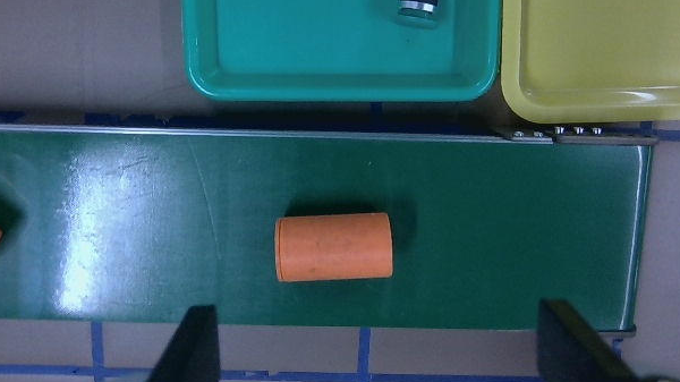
Are my finger tips less than 40 centimeters off from the orange cylinder seen at column 347, row 246?
Answer: Yep.
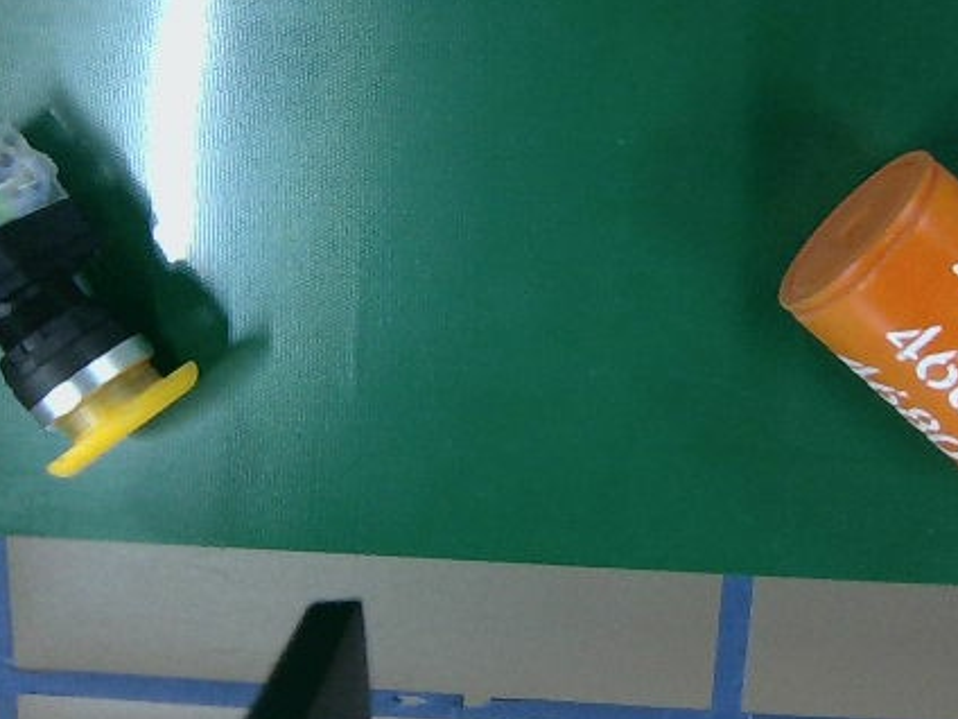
Are my finger tips less than 20 centimeters off from the orange cylinder?
Answer: Yep.
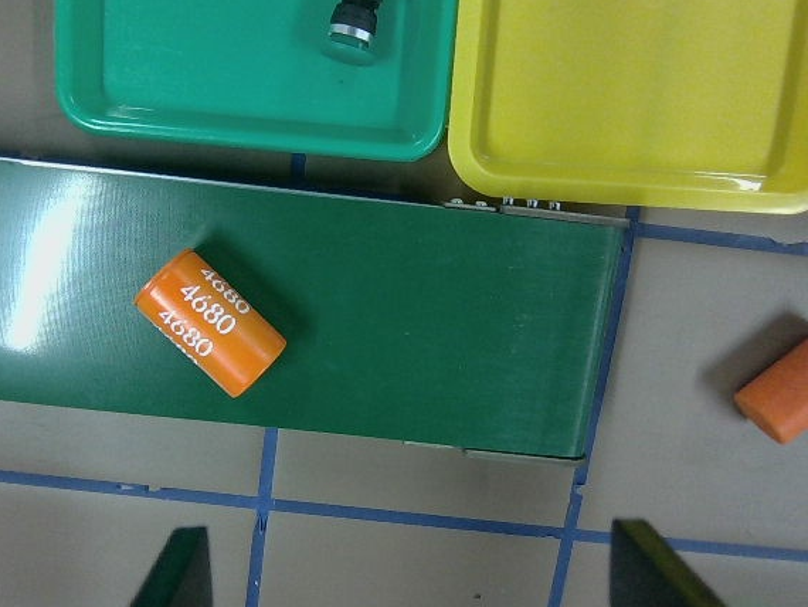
Are my finger tips less than 60 centimeters off from the orange cylinder seen at column 189, row 301?
Answer: Yep.
